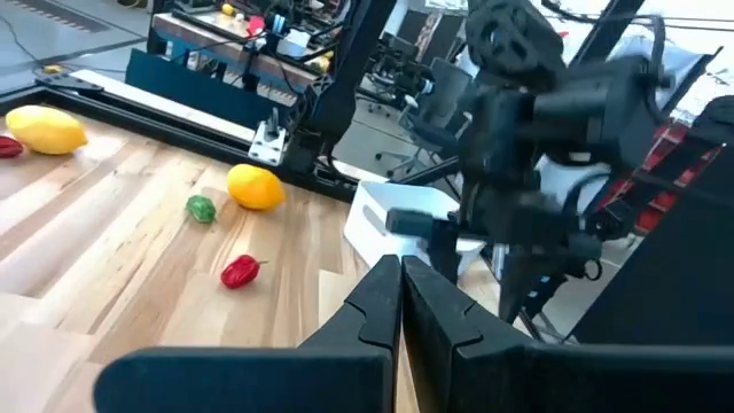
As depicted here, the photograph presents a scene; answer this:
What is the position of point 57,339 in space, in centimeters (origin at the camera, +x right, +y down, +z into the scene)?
(-22.0, 9.1, 25.9)

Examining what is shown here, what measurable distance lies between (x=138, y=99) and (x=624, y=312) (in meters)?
2.269

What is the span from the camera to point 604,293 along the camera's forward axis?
205.1cm

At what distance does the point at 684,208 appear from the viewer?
5.876 feet

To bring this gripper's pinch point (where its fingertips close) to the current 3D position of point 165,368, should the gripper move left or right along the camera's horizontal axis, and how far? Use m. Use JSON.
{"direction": "left", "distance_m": 0.029}

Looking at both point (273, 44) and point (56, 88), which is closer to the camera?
point (56, 88)

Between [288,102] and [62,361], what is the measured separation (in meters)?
1.426

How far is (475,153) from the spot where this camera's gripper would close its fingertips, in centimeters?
22.7

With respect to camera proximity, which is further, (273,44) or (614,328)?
(614,328)

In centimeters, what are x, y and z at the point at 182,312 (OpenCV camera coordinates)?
(-16.2, 8.9, 32.1)

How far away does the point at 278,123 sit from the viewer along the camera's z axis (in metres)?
0.717

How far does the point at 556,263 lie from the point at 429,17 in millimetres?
5070

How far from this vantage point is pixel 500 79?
1.038 ft

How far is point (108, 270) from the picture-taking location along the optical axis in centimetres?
32.6

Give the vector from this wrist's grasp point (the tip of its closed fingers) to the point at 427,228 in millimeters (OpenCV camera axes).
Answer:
(38, -3, 201)

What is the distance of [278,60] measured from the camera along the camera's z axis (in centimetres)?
155.6

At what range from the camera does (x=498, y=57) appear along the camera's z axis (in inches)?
11.84

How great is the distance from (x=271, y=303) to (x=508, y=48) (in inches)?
12.44

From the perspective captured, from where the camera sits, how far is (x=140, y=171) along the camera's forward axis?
0.471m

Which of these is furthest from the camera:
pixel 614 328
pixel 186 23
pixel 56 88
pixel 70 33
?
pixel 70 33

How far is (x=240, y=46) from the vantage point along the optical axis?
4.792 ft

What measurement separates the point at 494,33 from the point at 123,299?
379mm

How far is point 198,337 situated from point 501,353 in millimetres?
318

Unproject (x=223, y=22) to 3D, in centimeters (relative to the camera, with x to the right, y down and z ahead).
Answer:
(-68.7, -88.0, 173.2)

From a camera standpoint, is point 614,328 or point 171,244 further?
point 614,328

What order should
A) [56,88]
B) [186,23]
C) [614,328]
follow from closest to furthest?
[56,88] → [186,23] → [614,328]

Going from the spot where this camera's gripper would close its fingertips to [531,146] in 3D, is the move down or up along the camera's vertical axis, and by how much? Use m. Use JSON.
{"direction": "up", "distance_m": 0.070}
